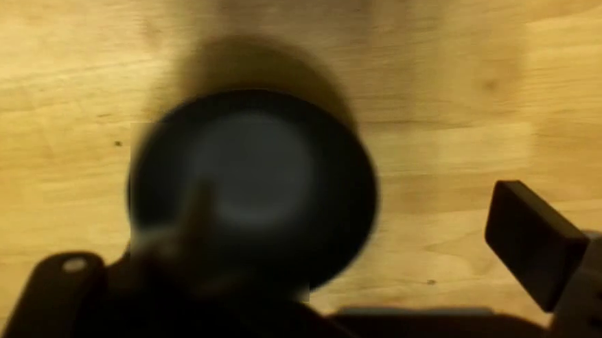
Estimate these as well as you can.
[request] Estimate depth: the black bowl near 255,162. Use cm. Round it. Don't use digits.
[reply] thirty-six centimetres
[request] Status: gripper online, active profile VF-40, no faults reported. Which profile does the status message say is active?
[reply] VF-40
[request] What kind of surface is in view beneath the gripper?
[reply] A light wooden surface
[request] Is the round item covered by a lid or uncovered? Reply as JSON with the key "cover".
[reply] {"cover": "uncovered"}
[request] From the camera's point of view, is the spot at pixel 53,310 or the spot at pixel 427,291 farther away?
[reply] the spot at pixel 427,291
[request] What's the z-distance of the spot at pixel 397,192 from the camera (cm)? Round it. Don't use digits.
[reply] thirty-nine centimetres
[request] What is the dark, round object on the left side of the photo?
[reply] It looks like a black bowl.
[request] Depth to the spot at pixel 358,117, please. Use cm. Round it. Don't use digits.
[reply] thirty-seven centimetres
